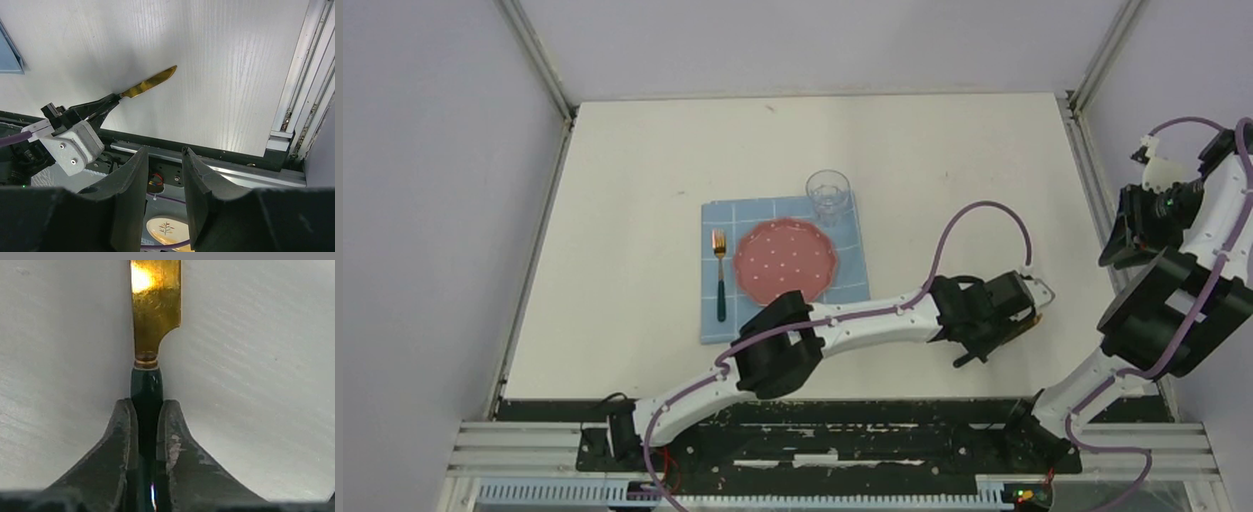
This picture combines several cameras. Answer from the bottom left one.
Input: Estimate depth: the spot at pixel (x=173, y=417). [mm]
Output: 127 mm
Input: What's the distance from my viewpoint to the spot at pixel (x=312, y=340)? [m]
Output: 0.151 m
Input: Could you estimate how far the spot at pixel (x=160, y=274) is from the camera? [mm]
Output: 132 mm
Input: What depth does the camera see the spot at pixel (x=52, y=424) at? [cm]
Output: 14.7 cm
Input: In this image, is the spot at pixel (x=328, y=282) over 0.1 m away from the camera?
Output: yep
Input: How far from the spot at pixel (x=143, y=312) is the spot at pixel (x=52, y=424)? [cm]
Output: 4.9 cm
